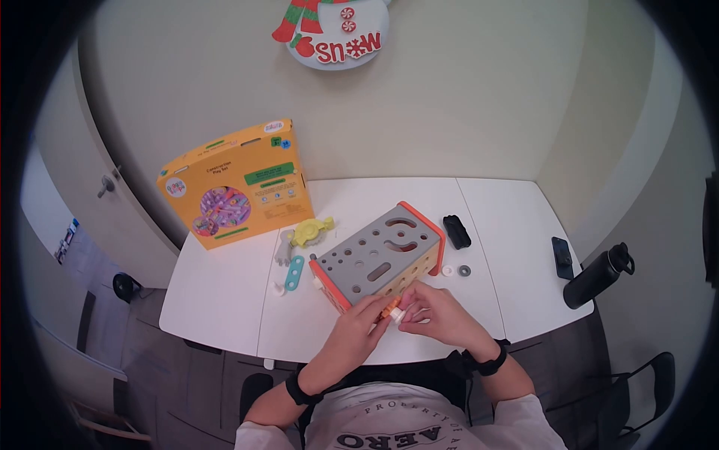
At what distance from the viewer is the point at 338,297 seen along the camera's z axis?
38.8cm

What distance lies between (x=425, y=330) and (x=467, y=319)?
0.224 ft

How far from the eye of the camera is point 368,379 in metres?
0.47

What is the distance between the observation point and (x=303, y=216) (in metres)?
0.66

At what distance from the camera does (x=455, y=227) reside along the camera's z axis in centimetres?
63.9

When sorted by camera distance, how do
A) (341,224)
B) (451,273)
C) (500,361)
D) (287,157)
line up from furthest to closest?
1. (341,224)
2. (451,273)
3. (287,157)
4. (500,361)

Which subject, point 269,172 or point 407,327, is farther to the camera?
point 269,172

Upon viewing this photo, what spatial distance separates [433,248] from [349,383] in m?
0.38

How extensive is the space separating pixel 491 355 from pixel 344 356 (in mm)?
227

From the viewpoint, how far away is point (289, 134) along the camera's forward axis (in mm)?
475

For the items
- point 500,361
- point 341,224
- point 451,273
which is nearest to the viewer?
point 500,361

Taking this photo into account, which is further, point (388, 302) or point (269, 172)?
point (269, 172)

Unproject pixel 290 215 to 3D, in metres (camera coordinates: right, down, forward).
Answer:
(-0.237, -0.042, 0.656)

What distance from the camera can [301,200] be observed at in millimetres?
622

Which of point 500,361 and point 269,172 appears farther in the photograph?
point 269,172

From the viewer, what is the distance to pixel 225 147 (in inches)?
17.24

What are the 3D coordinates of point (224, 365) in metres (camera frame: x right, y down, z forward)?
(-0.866, 0.810, 0.991)

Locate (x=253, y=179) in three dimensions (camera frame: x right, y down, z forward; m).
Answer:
(-0.299, -0.128, 0.524)

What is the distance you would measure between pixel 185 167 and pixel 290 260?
1.252 ft

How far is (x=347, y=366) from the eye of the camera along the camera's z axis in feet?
0.96

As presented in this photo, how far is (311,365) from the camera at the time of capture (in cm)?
30.3

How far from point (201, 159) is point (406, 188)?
60.8 cm

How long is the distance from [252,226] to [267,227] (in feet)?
0.16
